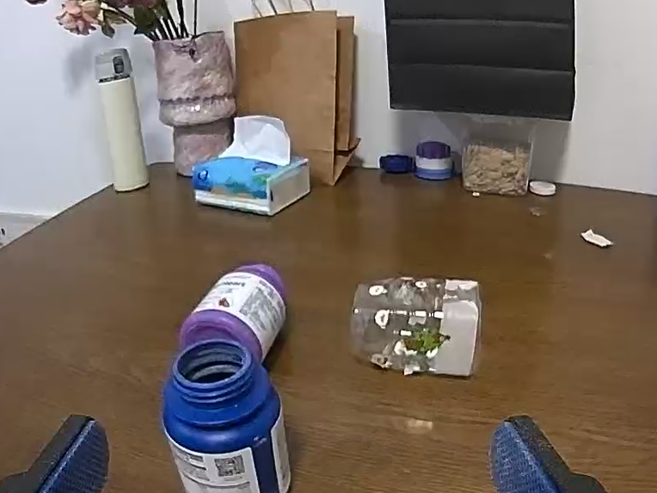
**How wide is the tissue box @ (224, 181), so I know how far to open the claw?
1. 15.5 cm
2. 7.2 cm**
2

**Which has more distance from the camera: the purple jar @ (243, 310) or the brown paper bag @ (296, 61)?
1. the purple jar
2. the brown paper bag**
2

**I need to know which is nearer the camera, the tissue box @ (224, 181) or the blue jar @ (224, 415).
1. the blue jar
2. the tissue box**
1

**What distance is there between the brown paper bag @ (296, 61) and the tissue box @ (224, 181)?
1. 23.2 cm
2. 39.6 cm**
1

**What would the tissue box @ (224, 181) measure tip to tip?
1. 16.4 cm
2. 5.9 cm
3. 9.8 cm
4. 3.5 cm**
1

